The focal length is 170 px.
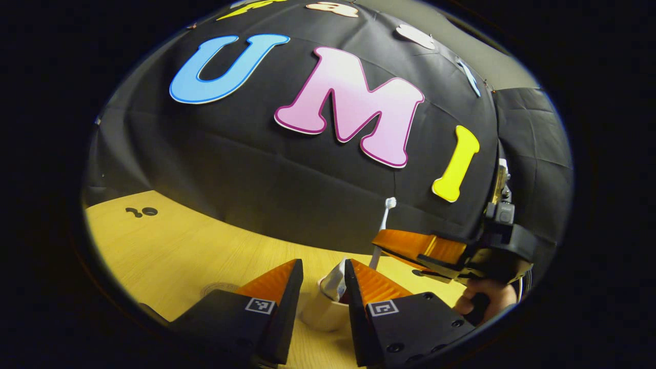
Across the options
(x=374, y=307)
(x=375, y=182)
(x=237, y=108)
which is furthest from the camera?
(x=375, y=182)

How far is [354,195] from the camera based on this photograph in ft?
1.364

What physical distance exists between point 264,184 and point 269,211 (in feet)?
0.292

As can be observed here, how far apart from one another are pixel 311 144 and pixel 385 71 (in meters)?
0.334

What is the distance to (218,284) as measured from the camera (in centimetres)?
18.5

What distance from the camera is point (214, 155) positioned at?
329 mm

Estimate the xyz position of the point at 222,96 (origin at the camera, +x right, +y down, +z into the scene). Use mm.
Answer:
(-254, -247, 273)

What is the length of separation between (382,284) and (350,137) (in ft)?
1.125

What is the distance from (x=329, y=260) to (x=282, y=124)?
0.417 meters

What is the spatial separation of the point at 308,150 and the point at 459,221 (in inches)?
27.25

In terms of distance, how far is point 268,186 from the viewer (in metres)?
0.383

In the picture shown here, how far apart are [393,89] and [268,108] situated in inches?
13.12

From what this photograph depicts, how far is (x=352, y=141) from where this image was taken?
0.369 m

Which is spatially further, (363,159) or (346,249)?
(346,249)

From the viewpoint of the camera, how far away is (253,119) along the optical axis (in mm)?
314

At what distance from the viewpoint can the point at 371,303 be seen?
0.219 feet

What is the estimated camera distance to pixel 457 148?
1.395ft

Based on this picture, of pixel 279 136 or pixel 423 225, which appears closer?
pixel 279 136

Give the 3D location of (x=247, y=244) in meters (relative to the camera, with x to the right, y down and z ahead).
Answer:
(-0.211, 0.169, 0.367)

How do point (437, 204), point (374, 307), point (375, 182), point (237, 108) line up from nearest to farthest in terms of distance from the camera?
point (374, 307), point (237, 108), point (375, 182), point (437, 204)

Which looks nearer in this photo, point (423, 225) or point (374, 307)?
point (374, 307)

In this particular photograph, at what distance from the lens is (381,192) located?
42.5 centimetres

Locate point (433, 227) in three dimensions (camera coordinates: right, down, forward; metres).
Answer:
(0.403, 0.174, 0.515)
